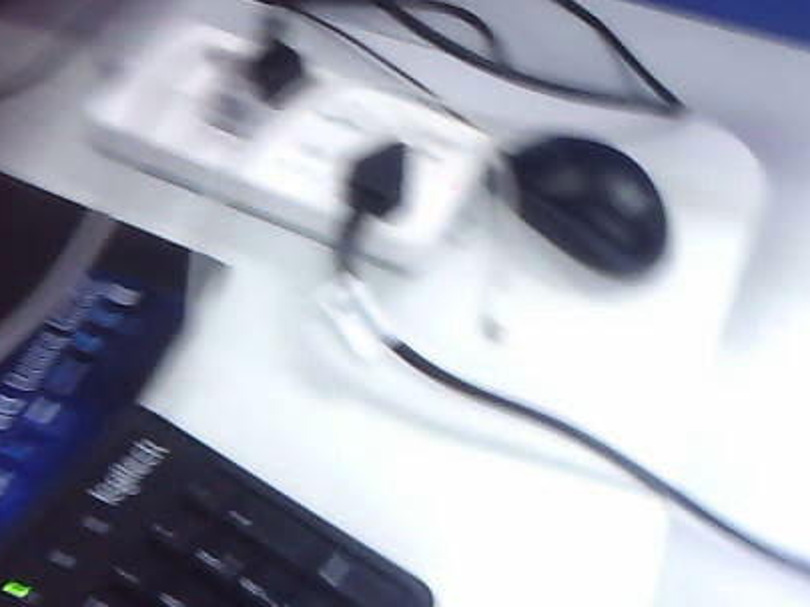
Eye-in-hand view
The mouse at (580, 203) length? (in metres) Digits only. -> 0.101
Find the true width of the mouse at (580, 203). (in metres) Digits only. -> 0.063
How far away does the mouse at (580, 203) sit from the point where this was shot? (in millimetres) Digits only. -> 472
